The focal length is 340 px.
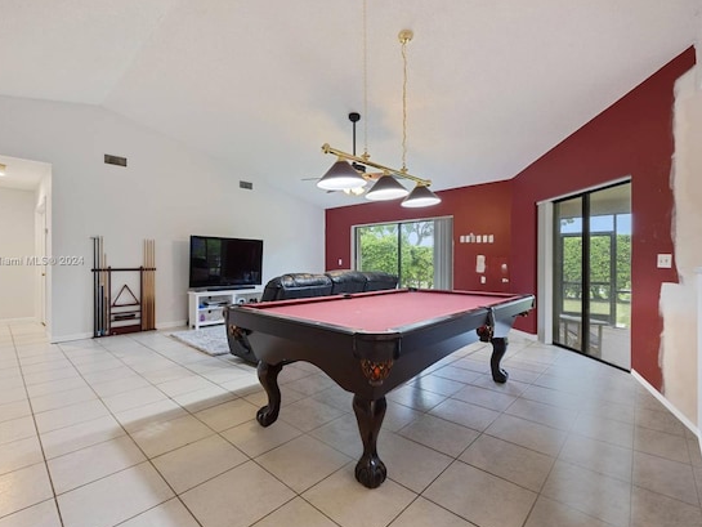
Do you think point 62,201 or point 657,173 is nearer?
point 657,173

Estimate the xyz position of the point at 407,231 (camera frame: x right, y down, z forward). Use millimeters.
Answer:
(1227, -718, 7665)

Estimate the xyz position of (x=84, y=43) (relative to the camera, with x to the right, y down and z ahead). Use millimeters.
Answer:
(-2763, -2277, 3350)

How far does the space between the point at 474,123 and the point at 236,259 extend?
4.68 m

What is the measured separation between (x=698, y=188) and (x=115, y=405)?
483cm

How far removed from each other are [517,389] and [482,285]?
3142 millimetres

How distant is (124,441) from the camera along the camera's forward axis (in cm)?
213

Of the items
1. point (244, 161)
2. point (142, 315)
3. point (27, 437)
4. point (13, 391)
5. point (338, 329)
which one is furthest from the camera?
point (244, 161)

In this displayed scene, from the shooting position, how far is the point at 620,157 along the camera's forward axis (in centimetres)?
360

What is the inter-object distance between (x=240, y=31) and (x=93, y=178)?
351 centimetres

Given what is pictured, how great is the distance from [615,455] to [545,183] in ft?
12.2

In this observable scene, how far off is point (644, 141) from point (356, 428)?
360cm

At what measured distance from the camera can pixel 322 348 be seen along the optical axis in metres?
1.86

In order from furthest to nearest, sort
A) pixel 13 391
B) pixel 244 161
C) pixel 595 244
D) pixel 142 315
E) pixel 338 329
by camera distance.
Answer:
pixel 244 161 → pixel 142 315 → pixel 595 244 → pixel 13 391 → pixel 338 329

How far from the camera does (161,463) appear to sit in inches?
75.3

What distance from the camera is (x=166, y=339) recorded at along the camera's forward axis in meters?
4.96

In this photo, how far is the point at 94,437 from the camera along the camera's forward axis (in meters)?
2.17

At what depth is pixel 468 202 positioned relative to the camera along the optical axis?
638 centimetres

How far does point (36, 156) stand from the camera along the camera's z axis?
177 inches

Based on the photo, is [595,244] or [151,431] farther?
[595,244]

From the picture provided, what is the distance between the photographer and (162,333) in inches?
214

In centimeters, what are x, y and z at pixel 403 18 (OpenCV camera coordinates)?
(43, -205, 289)

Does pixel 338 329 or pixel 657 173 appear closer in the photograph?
pixel 338 329
